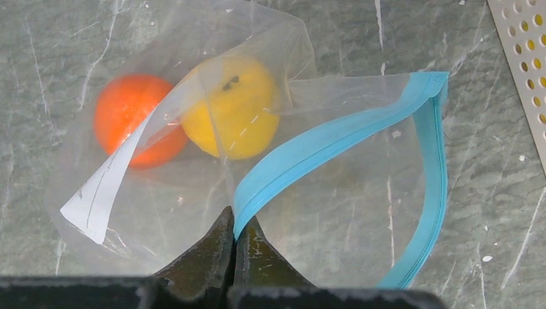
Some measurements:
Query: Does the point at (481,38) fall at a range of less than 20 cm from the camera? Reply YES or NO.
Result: NO
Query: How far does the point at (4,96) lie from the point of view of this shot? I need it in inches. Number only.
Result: 13.2
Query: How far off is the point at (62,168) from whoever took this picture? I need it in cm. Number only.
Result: 34.0
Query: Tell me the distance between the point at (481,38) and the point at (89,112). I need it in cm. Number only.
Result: 35.5
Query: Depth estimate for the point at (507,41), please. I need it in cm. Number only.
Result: 31.2
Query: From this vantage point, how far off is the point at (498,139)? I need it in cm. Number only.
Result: 32.9
